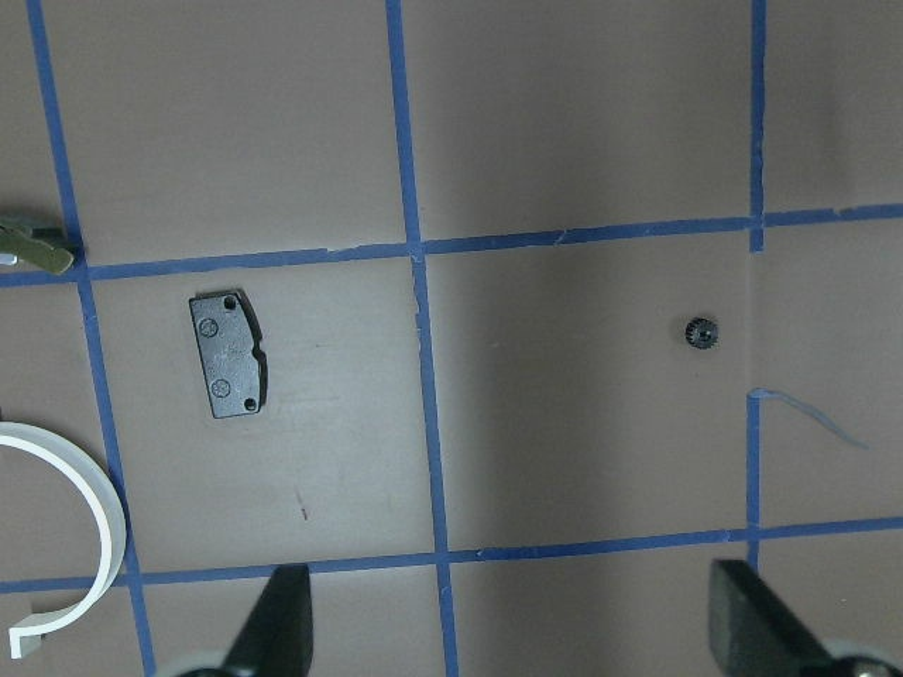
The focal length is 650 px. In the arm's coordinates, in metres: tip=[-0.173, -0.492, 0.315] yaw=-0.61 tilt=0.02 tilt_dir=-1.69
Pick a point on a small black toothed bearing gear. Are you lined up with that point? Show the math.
Small black toothed bearing gear: pixel (700, 332)
Going straight down, the gripper lands at: (470, 360)
Offset right in the picture ≈ 0.165 m
Offset up in the picture ≈ 0.019 m
Picture right, in the arm's axes = (cos(yaw), sin(yaw)) = (cos(-0.61), sin(-0.61)) = (0.820, -0.573)
Picture up, in the arm's axes = (-sin(yaw), cos(yaw)) = (0.573, 0.820)
Move = offset right * picture right + offset up * picture up = 0.165 * (0.820, -0.573) + 0.019 * (0.573, 0.820) = (0.146, -0.079) m
Target = tip + move = (-0.173, -0.492) + (0.146, -0.079) = (-0.027, -0.571) m
Length of the move = sqrt(0.146^2 + (-0.079)^2) = 0.166 m
Lined up (within 0.02 m)? 0.166 >= 0.02, so no
